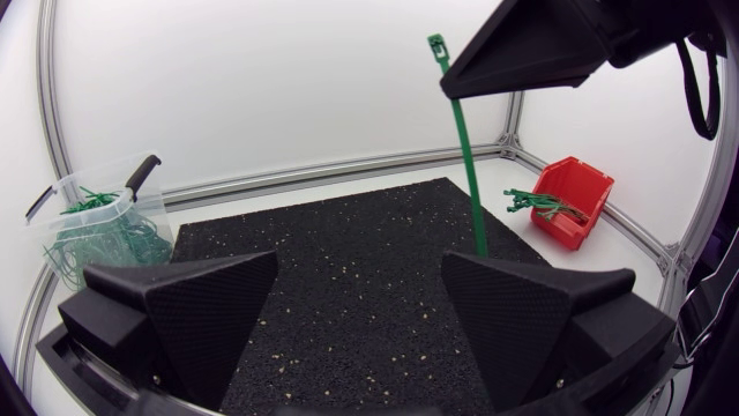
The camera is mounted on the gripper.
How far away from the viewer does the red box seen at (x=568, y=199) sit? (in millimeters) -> Approx. 522 mm.
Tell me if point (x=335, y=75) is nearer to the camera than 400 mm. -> No.
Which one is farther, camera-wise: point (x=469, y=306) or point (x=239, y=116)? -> Point (x=239, y=116).
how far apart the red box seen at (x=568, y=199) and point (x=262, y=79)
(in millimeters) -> Approx. 792 mm.
